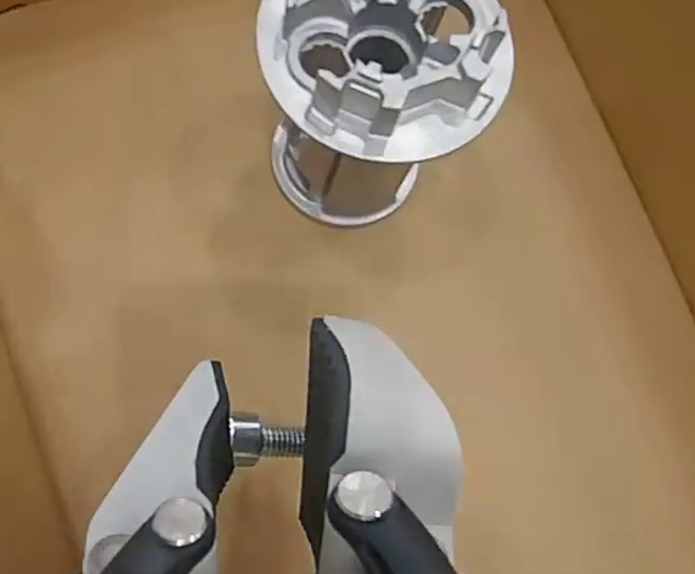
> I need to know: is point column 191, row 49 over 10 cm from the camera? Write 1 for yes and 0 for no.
1
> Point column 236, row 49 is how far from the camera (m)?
That's 0.191 m.
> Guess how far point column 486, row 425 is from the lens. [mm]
Depth: 170 mm.
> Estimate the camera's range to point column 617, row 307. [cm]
Its depth is about 18.4 cm.
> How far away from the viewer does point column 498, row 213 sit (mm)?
Estimated at 187 mm.
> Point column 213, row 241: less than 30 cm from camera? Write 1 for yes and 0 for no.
1
